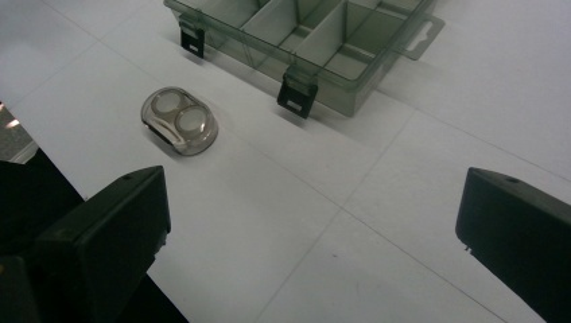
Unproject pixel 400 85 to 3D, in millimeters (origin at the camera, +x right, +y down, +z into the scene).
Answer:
(88, -57, 221)

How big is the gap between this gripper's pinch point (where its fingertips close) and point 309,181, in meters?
0.085

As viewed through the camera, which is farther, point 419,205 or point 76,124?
point 76,124

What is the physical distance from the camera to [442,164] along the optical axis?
18.8 centimetres

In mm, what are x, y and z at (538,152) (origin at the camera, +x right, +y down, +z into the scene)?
(159, -5, 183)

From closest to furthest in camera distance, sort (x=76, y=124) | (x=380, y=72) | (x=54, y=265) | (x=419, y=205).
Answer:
1. (x=54, y=265)
2. (x=419, y=205)
3. (x=380, y=72)
4. (x=76, y=124)

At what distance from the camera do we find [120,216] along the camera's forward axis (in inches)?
2.59

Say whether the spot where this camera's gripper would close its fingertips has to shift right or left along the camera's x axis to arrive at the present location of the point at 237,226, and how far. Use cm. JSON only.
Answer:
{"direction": "left", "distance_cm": 3.9}

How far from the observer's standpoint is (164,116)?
0.219 meters

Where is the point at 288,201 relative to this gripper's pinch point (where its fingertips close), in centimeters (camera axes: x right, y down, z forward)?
(-0.6, 2.0, 8.0)

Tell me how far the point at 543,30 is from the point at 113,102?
357 millimetres

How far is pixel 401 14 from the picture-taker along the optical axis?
255mm

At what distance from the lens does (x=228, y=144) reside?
220 millimetres

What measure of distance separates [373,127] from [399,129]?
17 millimetres

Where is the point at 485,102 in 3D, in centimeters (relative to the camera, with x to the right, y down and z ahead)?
(14.1, -4.1, 20.4)

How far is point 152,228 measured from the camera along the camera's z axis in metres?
0.080

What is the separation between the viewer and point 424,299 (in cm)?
15.6

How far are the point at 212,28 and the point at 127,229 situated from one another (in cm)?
20.8

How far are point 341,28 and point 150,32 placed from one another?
0.196m

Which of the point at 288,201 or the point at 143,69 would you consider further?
the point at 143,69

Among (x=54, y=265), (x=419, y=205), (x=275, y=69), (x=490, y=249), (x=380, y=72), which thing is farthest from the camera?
(x=275, y=69)

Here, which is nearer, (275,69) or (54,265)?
(54,265)

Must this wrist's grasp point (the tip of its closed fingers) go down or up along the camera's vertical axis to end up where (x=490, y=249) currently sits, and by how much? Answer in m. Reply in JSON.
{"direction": "down", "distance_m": 0.018}

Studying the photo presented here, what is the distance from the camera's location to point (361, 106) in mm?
217

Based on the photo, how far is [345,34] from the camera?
0.236m

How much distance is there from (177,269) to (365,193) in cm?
12.8

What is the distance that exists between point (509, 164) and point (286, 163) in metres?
0.142
